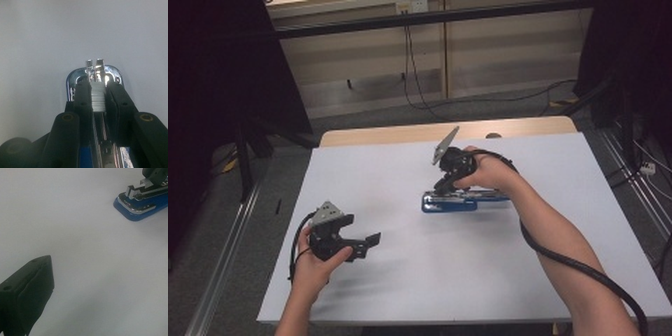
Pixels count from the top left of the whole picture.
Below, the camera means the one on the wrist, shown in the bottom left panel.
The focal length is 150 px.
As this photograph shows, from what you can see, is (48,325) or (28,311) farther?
(48,325)

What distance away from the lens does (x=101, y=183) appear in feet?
0.974

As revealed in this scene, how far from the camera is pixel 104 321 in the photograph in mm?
142

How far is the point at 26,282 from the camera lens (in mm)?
68

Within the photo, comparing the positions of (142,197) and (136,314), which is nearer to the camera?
(136,314)

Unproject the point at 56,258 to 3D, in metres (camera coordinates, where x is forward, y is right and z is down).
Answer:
(0.186, -0.032, 0.008)

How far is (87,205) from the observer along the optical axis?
9.91 inches

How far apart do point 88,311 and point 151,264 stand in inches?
3.77

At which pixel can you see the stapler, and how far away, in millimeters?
(147, 201), 237 millimeters

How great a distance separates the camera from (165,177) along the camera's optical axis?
0.206 metres

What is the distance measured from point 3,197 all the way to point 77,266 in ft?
0.570

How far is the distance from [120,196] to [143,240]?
0.085 m

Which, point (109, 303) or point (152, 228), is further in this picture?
point (152, 228)

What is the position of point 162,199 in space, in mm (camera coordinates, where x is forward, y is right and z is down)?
(250, 138, -93)

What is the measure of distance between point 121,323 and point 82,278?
61mm

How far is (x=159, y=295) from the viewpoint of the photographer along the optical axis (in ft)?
0.515

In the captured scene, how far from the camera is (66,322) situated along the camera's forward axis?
5.59 inches

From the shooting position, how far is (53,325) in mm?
141
